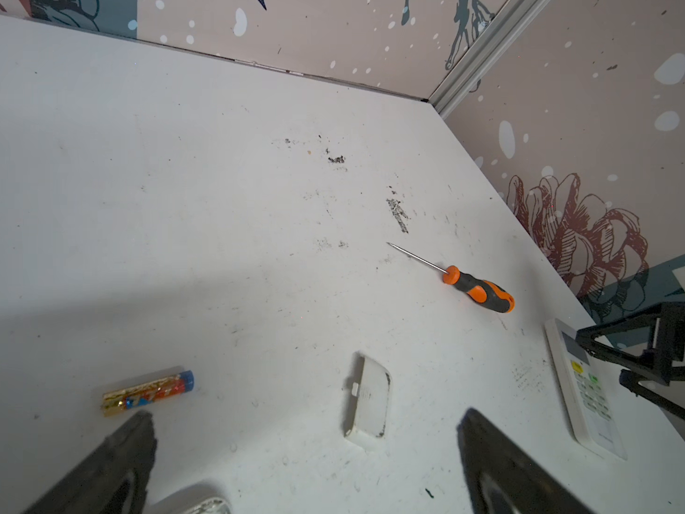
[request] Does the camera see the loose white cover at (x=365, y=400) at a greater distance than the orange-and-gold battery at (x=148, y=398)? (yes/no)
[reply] Yes
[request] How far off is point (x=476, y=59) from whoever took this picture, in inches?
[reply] Approximately 24 in
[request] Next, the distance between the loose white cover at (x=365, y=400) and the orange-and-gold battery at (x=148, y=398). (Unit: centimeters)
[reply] Approximately 14 cm
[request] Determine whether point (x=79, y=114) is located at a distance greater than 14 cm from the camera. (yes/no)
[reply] Yes
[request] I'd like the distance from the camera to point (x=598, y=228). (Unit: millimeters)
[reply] Approximately 548 mm
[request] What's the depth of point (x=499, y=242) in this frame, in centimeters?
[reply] Approximately 48 cm
